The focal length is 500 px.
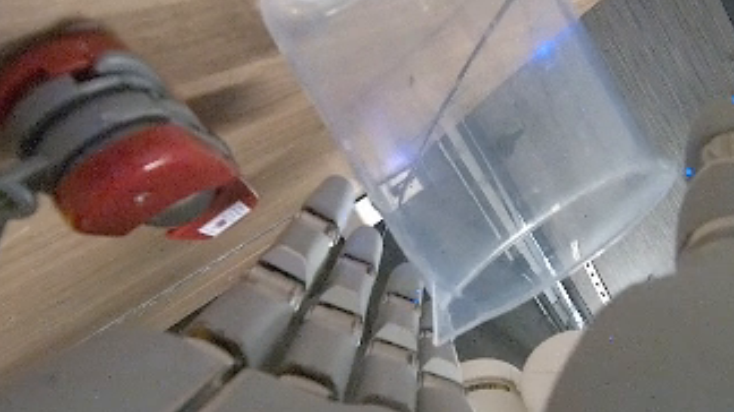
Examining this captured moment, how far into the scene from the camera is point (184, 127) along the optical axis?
0.12 meters

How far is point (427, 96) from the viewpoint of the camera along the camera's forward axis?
0.12m

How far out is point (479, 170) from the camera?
121 millimetres

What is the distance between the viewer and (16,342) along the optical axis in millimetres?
285

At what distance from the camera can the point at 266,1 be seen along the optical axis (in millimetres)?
140

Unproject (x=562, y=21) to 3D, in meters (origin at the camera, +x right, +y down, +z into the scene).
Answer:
(0.046, -0.039, 0.120)

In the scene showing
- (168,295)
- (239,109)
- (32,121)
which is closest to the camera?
(32,121)

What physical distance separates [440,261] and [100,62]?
8.2cm

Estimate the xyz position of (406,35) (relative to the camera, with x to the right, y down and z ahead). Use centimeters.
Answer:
(1.0, -3.6, 12.5)

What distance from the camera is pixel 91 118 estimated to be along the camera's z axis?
0.352 feet

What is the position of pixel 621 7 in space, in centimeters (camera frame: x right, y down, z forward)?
(83.0, -58.4, 164.3)

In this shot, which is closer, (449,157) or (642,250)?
(449,157)

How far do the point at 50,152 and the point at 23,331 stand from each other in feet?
0.70

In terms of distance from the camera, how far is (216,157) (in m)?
0.14

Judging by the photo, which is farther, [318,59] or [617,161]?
[318,59]

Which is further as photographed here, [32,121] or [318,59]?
[318,59]

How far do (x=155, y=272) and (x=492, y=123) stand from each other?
29.1 cm

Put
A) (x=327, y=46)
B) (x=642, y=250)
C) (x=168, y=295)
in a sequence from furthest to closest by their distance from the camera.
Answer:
(x=642, y=250) → (x=168, y=295) → (x=327, y=46)

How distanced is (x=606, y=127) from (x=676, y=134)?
6.147 ft

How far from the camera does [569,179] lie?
0.12 meters

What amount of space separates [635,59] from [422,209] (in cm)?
183.7

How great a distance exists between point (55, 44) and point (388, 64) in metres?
0.07

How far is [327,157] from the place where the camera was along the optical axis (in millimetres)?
384
